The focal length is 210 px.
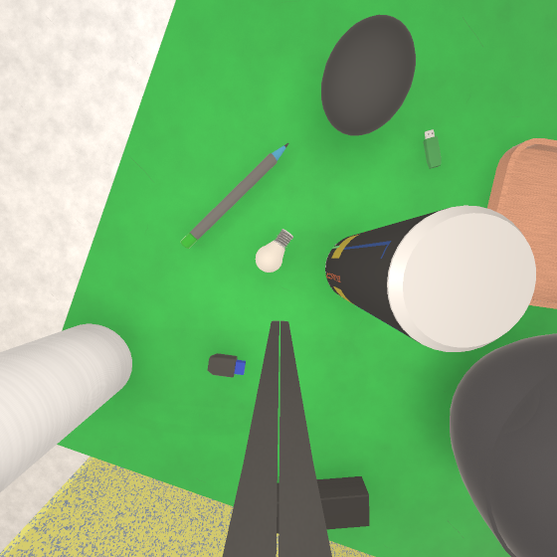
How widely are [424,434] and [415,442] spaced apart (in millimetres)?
13

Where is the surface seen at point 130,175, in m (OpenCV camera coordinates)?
(-0.140, -0.098, 0.196)

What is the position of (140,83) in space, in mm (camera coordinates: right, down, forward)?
(-491, -697, 737)

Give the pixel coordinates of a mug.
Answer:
(55, 391)

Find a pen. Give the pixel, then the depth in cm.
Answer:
[232, 198], 19.1 cm

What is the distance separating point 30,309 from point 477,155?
1.338 metres

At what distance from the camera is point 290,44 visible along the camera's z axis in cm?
18.8

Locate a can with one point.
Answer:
(439, 276)

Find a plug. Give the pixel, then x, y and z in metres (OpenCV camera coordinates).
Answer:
(226, 365), at (-0.052, 0.086, 0.205)

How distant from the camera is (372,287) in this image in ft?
0.352

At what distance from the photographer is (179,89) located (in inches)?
7.47

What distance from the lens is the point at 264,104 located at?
0.193 meters

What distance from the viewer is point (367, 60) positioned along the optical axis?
0.132 metres

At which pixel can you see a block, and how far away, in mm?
[341, 502], 214 mm

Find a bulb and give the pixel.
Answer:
[273,253]

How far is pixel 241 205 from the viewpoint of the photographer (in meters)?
0.201

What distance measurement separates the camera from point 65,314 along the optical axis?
814mm

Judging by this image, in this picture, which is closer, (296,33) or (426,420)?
(296,33)

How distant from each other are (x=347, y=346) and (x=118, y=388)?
234mm

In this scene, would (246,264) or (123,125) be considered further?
(123,125)

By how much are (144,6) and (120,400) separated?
121.3 cm

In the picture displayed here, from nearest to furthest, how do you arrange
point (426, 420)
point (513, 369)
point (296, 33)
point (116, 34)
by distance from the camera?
point (513, 369)
point (296, 33)
point (426, 420)
point (116, 34)

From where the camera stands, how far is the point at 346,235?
0.206m
